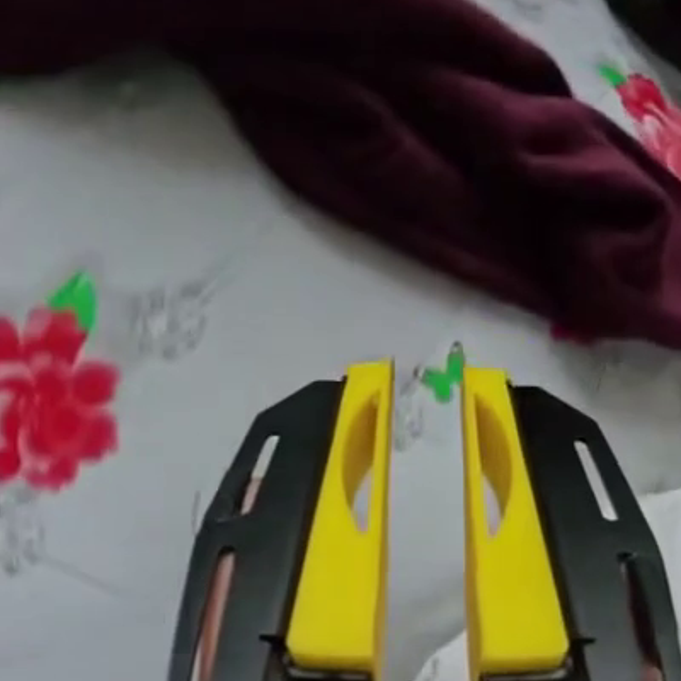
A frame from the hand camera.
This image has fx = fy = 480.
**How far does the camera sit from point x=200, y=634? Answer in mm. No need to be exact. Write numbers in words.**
sixty-five millimetres

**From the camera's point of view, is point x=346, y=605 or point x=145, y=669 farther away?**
point x=145, y=669

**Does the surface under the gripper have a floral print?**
Yes, it has flowers on it.

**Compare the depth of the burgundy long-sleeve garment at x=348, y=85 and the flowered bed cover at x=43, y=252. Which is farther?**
the burgundy long-sleeve garment

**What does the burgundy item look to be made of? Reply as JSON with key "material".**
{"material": "fabric"}

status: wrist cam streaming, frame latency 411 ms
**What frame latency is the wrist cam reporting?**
411 ms

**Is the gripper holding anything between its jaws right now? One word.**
No

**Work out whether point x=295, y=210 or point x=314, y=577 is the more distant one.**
point x=295, y=210

